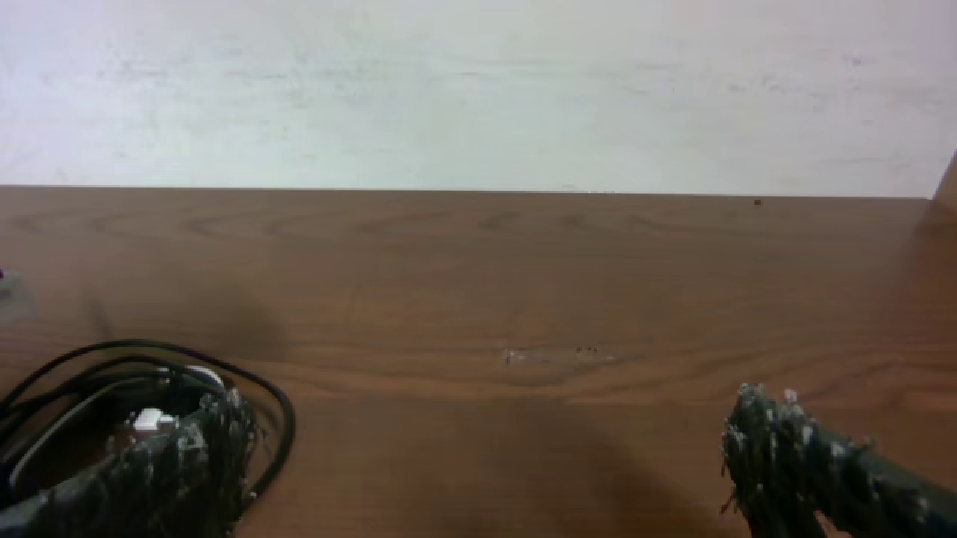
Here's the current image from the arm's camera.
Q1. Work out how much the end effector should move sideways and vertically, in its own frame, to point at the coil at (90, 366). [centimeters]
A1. left 27.7 cm and down 13.8 cm

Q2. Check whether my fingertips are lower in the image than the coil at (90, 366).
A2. yes

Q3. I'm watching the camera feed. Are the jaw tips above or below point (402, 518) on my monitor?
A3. above

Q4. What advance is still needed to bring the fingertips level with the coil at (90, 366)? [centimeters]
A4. 21.0 cm

